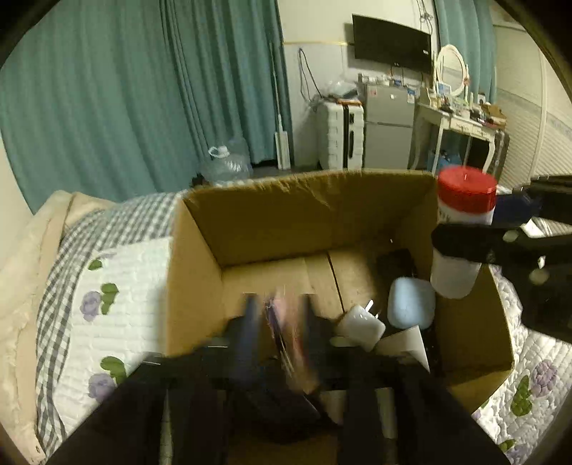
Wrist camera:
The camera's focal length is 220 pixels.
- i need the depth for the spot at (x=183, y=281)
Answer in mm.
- Around 125 millimeters
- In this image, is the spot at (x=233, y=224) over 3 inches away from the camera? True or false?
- True
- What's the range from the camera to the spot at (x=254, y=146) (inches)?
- Around 74.1 inches
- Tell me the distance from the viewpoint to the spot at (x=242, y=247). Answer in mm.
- Around 205 millimeters
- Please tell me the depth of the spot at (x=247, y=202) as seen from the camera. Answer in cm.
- Around 15.9 centimeters
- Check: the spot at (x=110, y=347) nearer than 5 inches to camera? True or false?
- False
